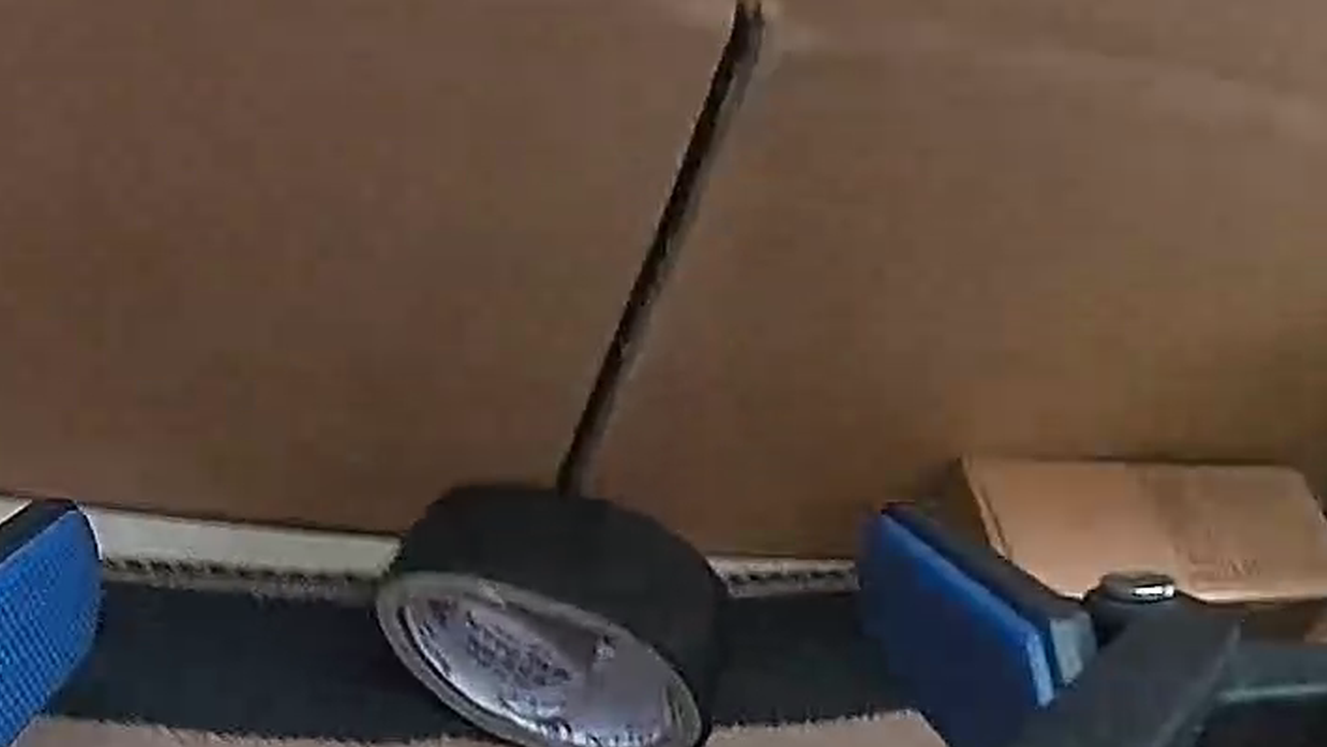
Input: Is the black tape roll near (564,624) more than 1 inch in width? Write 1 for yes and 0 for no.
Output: 1
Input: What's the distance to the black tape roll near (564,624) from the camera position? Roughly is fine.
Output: Estimated at 17 centimeters.
